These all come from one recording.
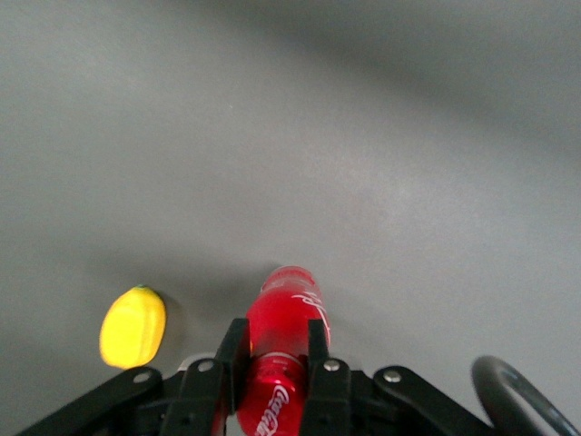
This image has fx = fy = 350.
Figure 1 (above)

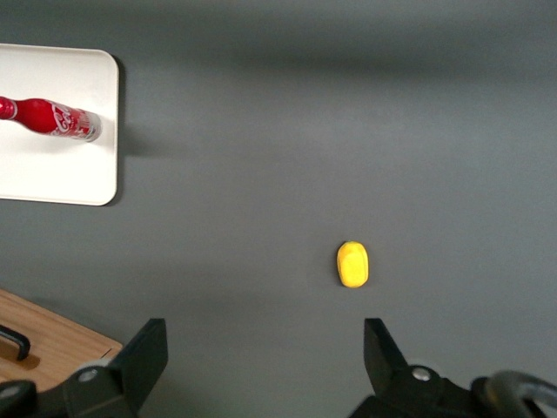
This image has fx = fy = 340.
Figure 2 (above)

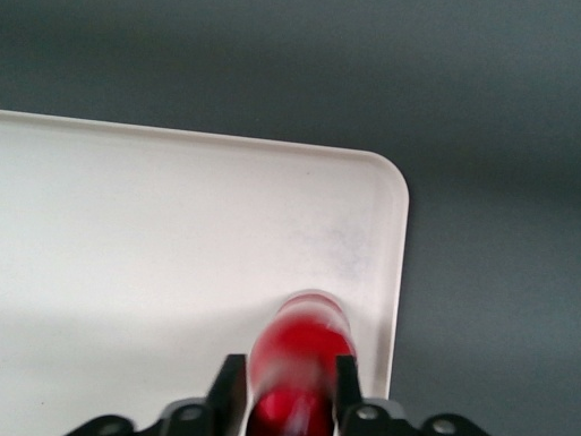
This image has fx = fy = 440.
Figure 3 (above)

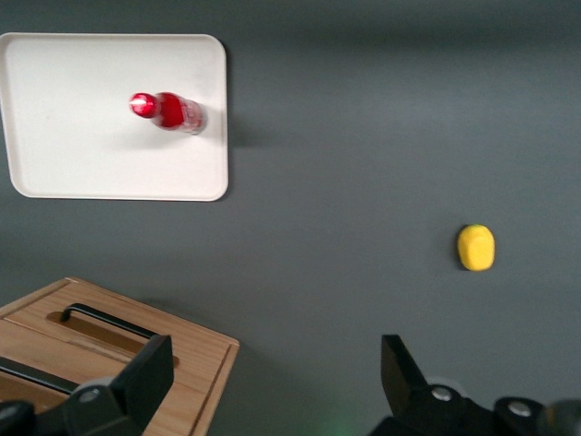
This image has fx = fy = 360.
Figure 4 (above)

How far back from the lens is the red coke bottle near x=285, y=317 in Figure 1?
6.6 in

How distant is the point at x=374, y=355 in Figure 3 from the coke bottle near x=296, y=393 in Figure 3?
7.4 in

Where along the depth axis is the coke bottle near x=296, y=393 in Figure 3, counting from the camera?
5.2 in

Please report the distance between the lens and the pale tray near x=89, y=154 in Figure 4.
23.9 in

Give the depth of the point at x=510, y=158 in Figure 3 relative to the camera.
12.5 in

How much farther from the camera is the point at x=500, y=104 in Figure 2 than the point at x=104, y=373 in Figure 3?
9.6 in

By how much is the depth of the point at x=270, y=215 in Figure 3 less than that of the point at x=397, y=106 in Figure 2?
9.6 in

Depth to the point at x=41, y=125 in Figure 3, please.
13.2 in

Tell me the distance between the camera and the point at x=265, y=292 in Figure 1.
8.1 in

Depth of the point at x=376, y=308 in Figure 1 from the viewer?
13.8 in

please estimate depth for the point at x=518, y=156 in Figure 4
22.8 in

